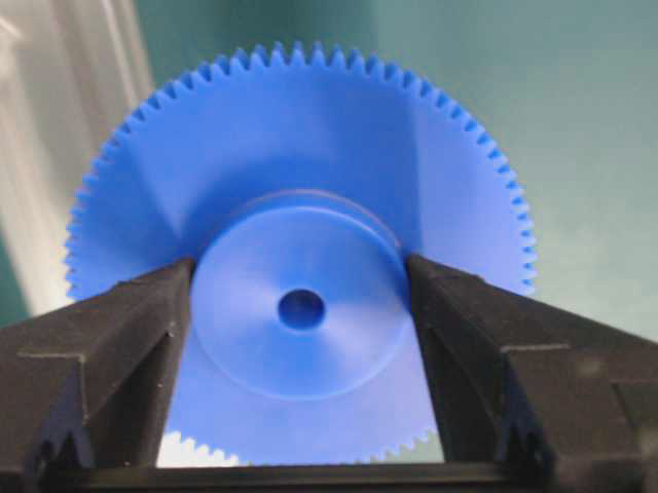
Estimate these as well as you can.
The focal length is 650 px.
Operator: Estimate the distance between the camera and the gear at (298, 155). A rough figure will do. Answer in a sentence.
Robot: The gear at (298, 155) appears at a camera distance of 16 cm.
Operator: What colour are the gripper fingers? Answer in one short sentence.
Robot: The gripper fingers are black.
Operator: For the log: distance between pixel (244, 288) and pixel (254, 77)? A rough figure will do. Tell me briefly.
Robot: The Euclidean distance from pixel (244, 288) to pixel (254, 77) measures 5 cm.
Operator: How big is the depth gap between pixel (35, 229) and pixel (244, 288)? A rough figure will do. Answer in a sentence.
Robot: The additional distance from the camera to pixel (35, 229), beyond pixel (244, 288), is 8 cm.
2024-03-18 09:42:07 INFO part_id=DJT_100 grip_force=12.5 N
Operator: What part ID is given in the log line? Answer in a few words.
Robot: The part ID is DJT_100.
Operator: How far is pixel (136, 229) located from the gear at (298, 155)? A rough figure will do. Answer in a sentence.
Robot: The straight-line distance between pixel (136, 229) and the gear at (298, 155) is 5 cm.
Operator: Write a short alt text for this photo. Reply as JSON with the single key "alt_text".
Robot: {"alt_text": "A toothed plastic wheel with a raised round hub held between two dark gripper fingers"}
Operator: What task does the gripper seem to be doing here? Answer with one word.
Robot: Grasping
